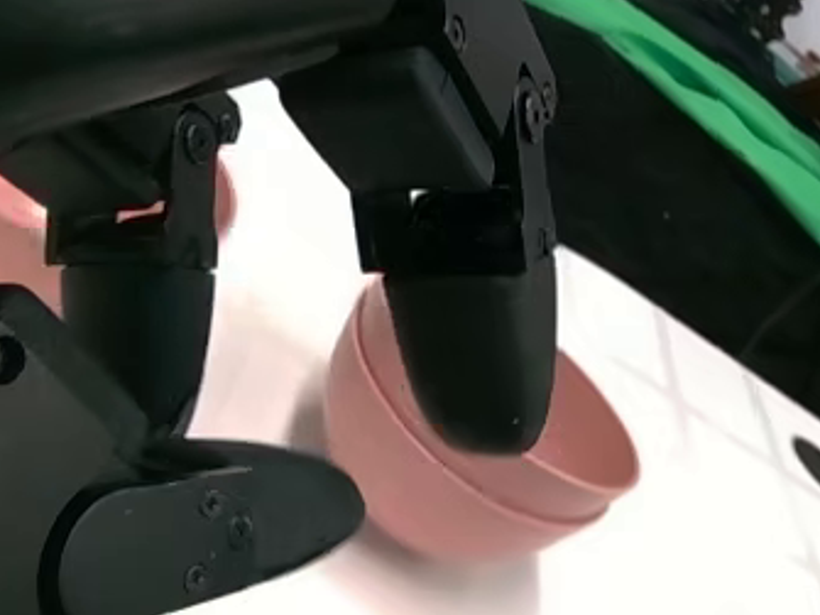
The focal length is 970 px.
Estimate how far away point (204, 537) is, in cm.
10.8
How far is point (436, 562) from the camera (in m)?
0.355
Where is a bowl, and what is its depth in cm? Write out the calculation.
Pixel: (422, 505)
Opposite edges: (328, 384), (528, 553)
Apparent size = sqrt((528 - 328)**2 + (553 - 384)**2) = 262 px
True size ~ 8.7 cm
Depth = focal length * true size / apparent size = 970 * 8.7 / 262 = 32.2 cm
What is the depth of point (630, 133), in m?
0.912
